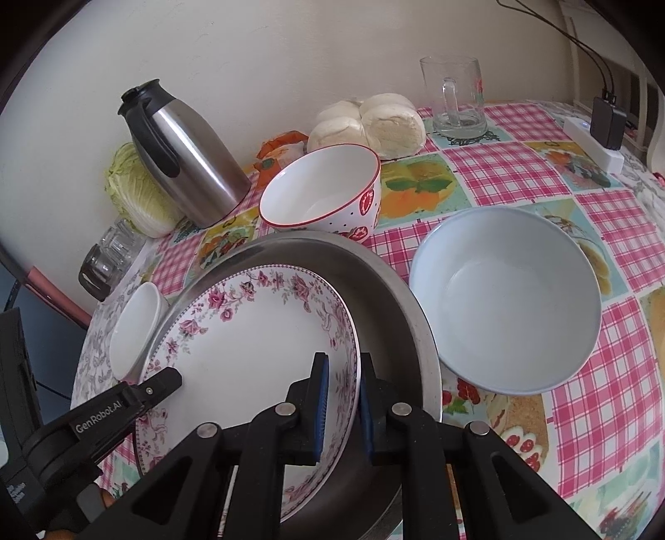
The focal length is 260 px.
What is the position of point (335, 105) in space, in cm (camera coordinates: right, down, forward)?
(-0.2, -26.3, 28.9)

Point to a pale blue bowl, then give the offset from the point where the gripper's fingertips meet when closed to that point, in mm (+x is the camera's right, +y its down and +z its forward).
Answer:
(507, 299), offset (104, -32, 4)

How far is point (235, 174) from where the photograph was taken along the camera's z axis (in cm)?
36.2

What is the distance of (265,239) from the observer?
19.4 cm

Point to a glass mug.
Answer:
(457, 96)

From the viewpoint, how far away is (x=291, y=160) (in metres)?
0.316

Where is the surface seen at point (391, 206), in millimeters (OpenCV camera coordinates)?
(55, -87, 243)

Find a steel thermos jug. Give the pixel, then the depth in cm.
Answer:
(183,154), 27.6 cm

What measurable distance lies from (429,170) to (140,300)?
37.6 centimetres

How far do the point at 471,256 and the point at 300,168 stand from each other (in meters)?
0.189

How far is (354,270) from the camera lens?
0.149 m

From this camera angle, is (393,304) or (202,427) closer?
(202,427)

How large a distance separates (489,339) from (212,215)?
15.91 inches

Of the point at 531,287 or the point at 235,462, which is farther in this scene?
the point at 531,287

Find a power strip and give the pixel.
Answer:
(605,157)

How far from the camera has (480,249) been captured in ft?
0.476

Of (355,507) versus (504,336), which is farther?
(504,336)

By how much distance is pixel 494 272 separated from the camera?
142 millimetres

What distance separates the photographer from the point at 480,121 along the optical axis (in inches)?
9.82

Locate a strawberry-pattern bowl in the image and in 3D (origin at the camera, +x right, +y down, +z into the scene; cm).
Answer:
(324, 195), at (-1.3, -10.7, 26.6)

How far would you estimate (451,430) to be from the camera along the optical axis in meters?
0.071

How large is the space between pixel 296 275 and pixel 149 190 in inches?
15.83
